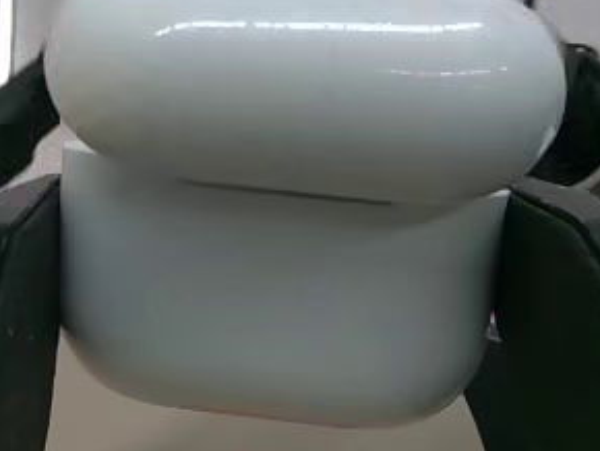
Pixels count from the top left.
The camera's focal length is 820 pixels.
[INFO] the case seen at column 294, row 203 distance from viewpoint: 8.8 cm
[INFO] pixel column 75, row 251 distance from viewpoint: 9.1 cm
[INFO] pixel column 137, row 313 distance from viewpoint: 9.1 cm
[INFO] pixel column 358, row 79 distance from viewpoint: 7.6 cm
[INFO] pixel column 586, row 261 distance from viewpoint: 8.0 cm
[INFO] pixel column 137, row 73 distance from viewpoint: 7.5 cm
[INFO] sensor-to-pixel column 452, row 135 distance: 7.7 cm
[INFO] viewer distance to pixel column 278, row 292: 9.1 cm
